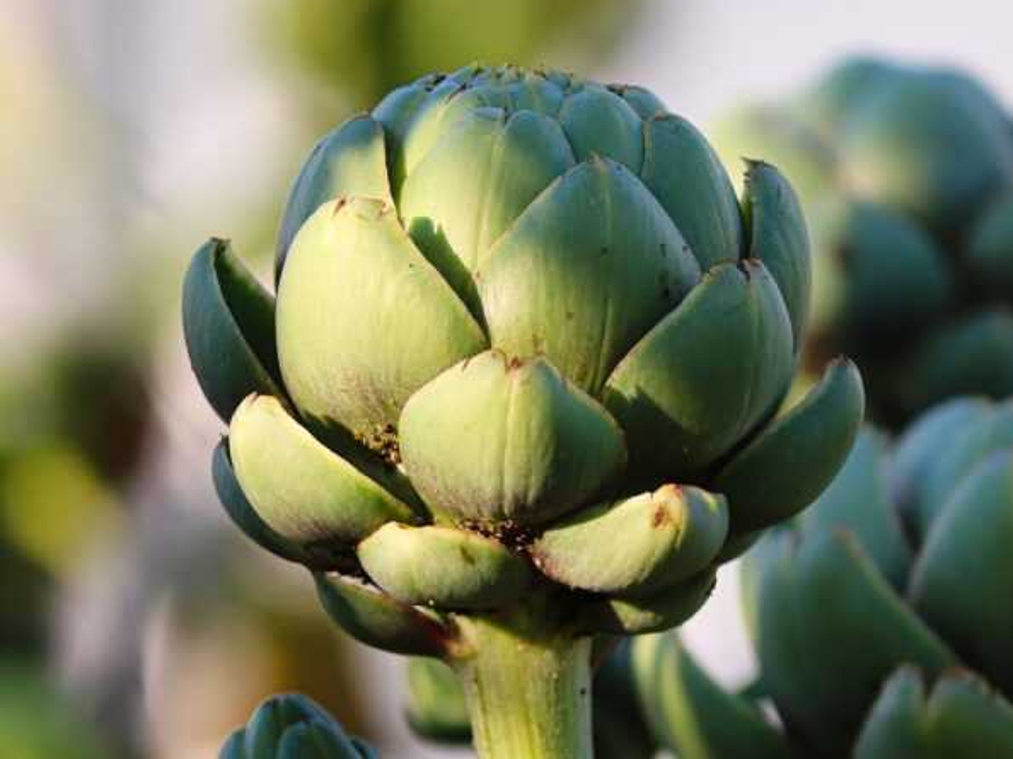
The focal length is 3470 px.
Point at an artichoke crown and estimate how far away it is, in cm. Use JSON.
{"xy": [517, 353], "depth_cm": 45.2}
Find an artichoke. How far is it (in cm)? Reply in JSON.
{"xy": [955, 237], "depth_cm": 73.3}
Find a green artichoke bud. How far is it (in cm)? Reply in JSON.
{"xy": [1008, 577], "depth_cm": 56.6}
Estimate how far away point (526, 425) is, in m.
0.445
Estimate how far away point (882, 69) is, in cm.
76.9
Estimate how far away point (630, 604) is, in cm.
46.7
